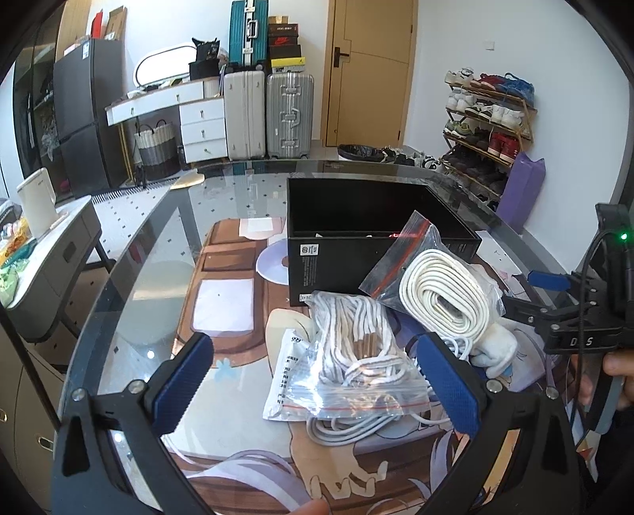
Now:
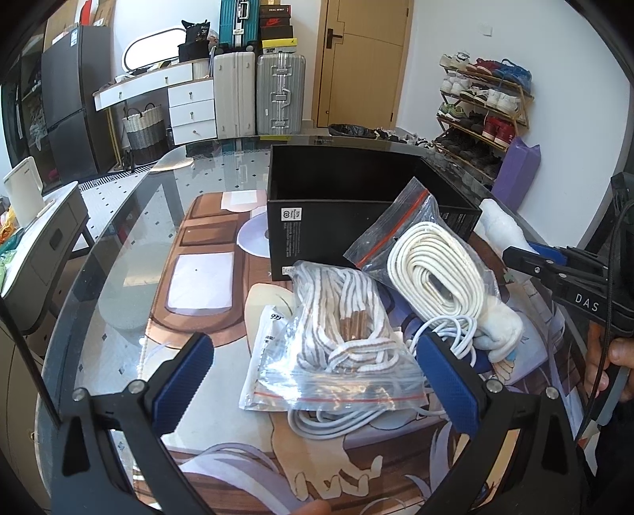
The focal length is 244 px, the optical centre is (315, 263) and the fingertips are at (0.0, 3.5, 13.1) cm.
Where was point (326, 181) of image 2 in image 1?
[338, 211]
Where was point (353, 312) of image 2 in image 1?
[365, 335]
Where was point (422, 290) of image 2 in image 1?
[432, 310]
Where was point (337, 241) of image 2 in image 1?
[351, 273]
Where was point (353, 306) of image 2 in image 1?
[365, 330]
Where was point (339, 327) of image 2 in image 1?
[353, 348]
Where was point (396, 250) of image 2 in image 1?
[406, 277]
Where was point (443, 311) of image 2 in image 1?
[454, 327]
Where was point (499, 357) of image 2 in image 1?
[496, 373]
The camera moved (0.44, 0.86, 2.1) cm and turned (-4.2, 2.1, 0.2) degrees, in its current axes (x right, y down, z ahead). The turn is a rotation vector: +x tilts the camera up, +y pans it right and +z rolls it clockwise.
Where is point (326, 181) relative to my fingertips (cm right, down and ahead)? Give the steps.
In image 1: (338, 211)
Lens distortion: too large to triangulate
Depth ≈ 25.8 cm
Right of the camera ≈ 1.2 cm
Down from the camera ≈ -9.0 cm
Offset = (right, down, depth) − fingertips = (1.2, -9.0, 25.8) − (0.0, 3.5, 13.1) = (1.2, -12.5, 12.7) cm
Between the fingers? no
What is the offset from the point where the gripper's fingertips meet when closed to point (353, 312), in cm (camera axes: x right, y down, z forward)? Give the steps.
In image 1: (365, 335)
Lens distortion: small
Without the rotation = (365, 335) rotated by (4.2, -2.1, -0.2) degrees = (355, 315)
Disparity in y = 315 − 312 = 3 px, too small to triangulate
Depth ≈ 13.0 cm
Right of the camera = (x − centre x) × depth / focal length = (353 − 315) × 13.0 / 244 = 2.0 cm
Down from the camera = (y − centre y) × depth / focal length = (312 − 263) × 13.0 / 244 = 2.6 cm
Offset = (right, down, depth) − fingertips = (2.0, 2.6, 13.0) − (0.0, 3.5, 13.1) = (2.0, -0.9, -0.1) cm
Between the fingers? maybe
